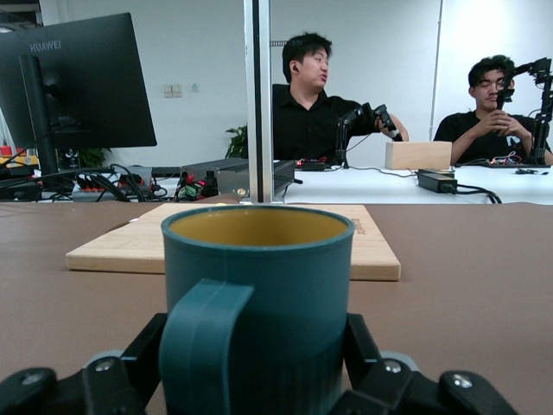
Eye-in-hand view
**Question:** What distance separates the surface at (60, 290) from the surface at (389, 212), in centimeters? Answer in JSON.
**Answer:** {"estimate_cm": 44.7}

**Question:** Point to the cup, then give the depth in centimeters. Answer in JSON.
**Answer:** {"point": [259, 285], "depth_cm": 10.6}

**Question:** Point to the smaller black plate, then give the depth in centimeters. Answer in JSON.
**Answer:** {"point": null, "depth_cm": null}

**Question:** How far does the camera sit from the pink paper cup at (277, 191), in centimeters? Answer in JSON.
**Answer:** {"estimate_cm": null}

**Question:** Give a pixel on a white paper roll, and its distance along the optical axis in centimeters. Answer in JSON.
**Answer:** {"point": null, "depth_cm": null}

